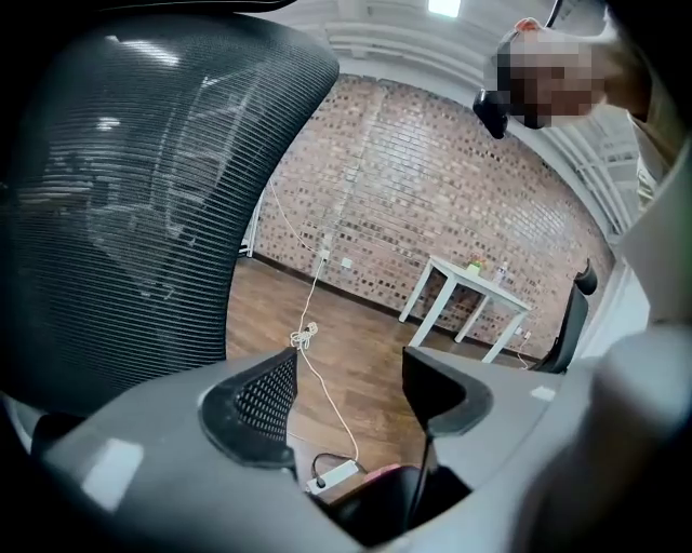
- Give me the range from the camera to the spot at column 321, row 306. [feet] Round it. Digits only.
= 5
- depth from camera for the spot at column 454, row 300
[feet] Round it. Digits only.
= 5
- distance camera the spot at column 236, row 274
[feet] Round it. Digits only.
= 4
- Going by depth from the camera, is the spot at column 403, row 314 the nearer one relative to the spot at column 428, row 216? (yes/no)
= No
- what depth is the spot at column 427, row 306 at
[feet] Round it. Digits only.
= 5
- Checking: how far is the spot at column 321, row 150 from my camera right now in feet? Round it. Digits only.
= 4
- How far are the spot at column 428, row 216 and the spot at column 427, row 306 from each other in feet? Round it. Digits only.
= 3
